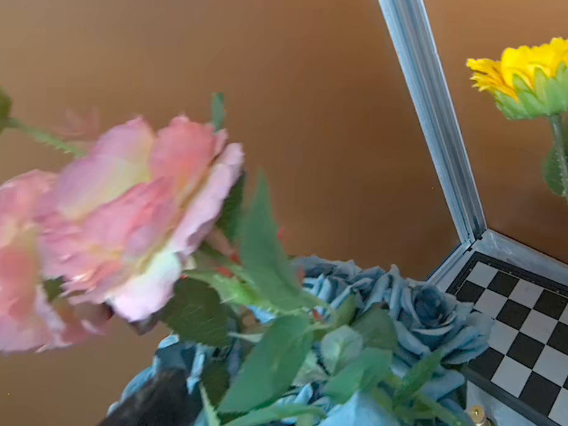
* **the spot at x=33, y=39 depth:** 422 millimetres
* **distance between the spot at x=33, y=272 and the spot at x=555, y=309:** 543 millimetres
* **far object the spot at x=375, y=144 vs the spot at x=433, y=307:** The spot at x=375, y=144
